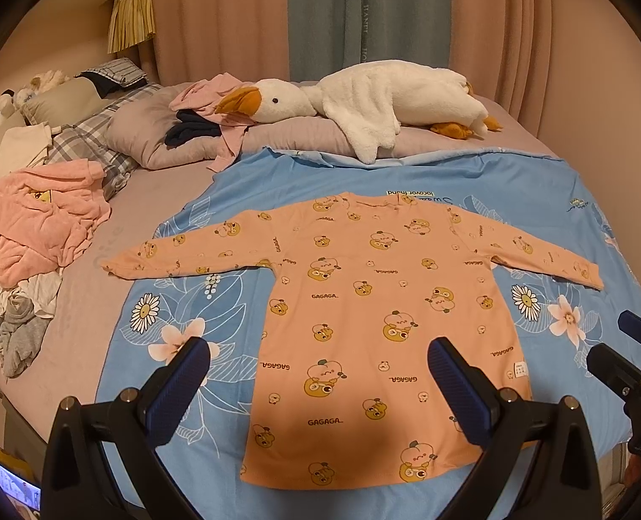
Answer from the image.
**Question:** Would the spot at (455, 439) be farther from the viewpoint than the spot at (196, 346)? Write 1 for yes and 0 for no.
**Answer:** 1

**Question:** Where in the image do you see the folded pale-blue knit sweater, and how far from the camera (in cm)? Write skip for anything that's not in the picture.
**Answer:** skip

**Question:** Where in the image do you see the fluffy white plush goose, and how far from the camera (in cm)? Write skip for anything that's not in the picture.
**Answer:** (380, 95), 54.4 cm

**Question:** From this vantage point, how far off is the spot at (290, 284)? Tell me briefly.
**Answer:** Looks like 36.2 cm.

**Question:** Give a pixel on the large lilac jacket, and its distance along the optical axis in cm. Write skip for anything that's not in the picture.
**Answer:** skip

